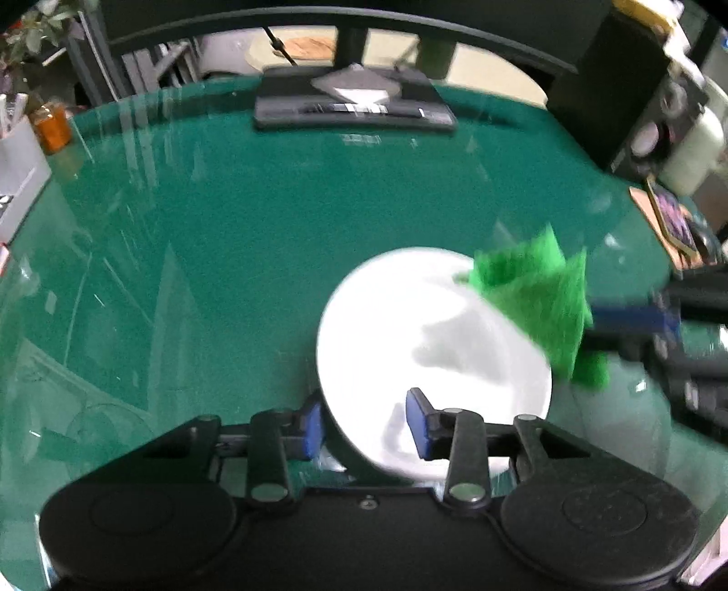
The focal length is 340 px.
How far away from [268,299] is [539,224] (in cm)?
24.7

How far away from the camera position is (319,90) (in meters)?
0.313

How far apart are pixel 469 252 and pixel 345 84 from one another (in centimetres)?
24.5

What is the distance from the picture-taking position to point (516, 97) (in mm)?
549

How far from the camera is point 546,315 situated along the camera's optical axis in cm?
13.6

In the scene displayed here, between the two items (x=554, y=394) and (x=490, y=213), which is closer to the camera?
(x=554, y=394)

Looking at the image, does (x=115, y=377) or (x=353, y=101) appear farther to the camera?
(x=353, y=101)

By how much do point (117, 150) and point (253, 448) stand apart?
373 mm

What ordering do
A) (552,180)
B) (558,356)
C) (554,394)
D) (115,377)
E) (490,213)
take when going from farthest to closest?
(552,180), (490,213), (554,394), (115,377), (558,356)

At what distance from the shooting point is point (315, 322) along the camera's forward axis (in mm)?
200

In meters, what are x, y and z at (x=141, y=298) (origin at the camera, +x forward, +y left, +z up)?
(0.188, 0.152, 0.011)

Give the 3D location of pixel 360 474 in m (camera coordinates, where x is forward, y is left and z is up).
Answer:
(0.161, 0.005, -0.083)

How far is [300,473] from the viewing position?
0.157 meters

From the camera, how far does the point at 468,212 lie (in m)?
0.269

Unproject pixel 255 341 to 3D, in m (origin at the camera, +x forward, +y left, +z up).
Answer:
(0.188, 0.067, -0.016)

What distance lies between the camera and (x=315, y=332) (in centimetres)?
19.7

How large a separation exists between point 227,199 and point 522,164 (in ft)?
1.020

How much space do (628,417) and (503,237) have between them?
0.599ft

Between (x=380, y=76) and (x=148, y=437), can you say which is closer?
(x=148, y=437)

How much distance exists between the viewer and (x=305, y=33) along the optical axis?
1.956 feet

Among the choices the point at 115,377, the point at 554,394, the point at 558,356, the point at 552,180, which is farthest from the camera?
the point at 552,180

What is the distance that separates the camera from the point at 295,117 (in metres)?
0.285

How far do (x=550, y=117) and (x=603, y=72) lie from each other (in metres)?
0.139
